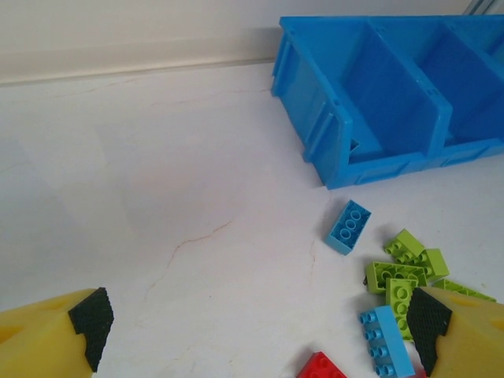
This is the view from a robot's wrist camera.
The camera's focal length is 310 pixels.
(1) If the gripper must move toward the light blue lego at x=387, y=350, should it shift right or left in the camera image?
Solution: Right.
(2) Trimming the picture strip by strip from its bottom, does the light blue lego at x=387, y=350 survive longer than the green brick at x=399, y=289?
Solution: No.
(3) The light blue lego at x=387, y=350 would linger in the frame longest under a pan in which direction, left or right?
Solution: Right.
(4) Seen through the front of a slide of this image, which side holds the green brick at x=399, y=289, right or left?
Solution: Right.
